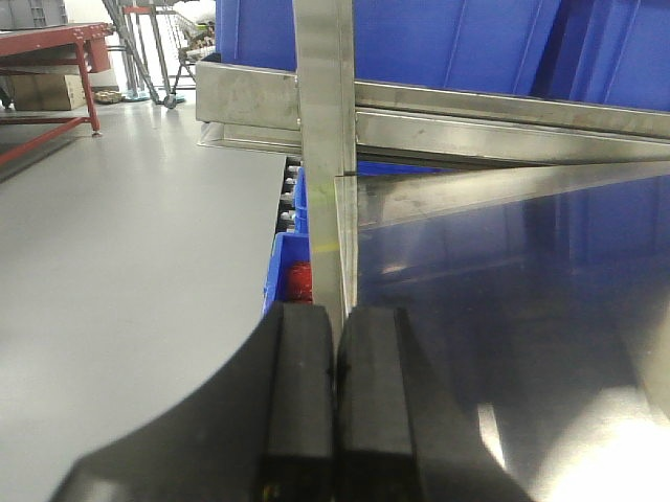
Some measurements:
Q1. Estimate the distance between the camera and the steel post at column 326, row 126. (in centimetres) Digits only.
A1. 59

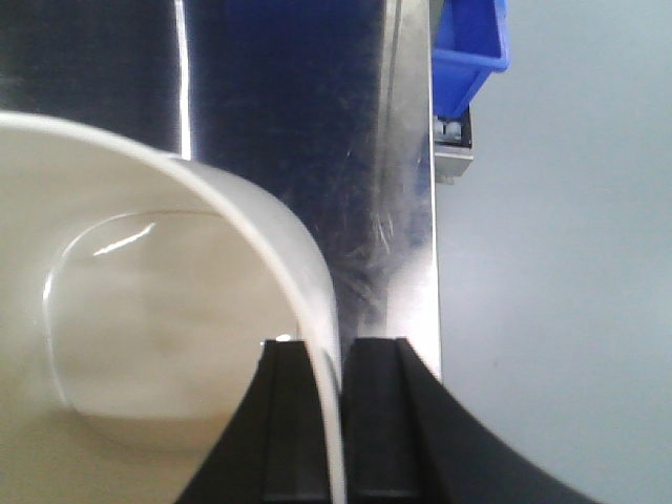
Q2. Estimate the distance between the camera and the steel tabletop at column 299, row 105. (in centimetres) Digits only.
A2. 33

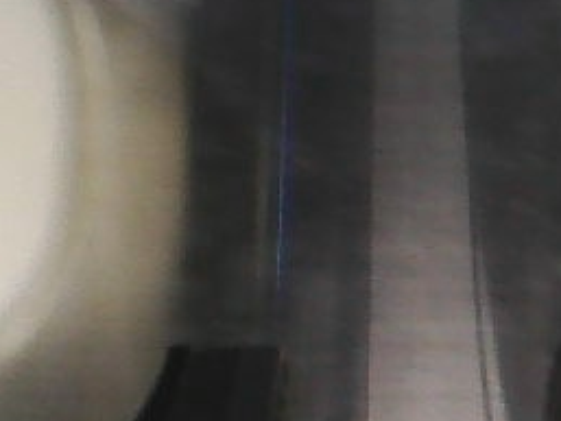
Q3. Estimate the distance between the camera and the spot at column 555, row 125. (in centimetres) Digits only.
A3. 24

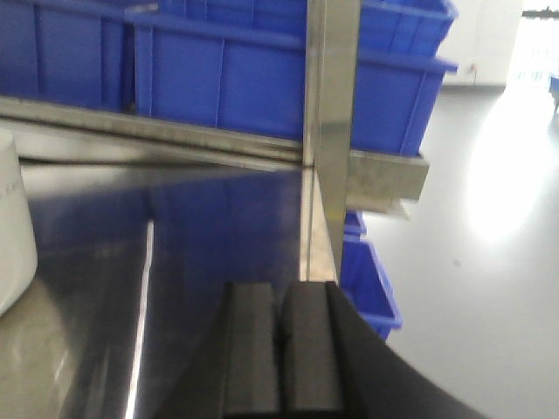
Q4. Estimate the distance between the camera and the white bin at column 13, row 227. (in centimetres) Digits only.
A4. 32

